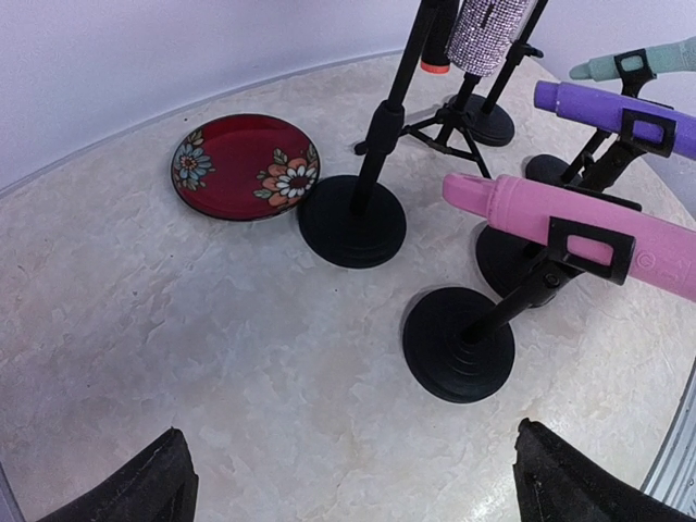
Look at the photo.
(1) If the gripper visits the purple microphone @ (595, 108) and then comes home, is the homeward part of the trip rightward as seen from the wrist camera?
Solution: no
(2) Suppose the picture is drawn on a screen starting at its bottom row. Which shows up first, the pink microphone @ (518, 206) or the purple microphone @ (595, 108)?
Solution: the pink microphone
(3) Which side of the gripper, from the camera's view, would a correct description put the purple microphone @ (595, 108) on, right or left?
Solution: right
(4) Suppose the gripper picks items starting from the bottom of the frame and working up. Which of the pink microphone @ (518, 206) or the purple microphone @ (595, 108) does it pick second?
Solution: the purple microphone
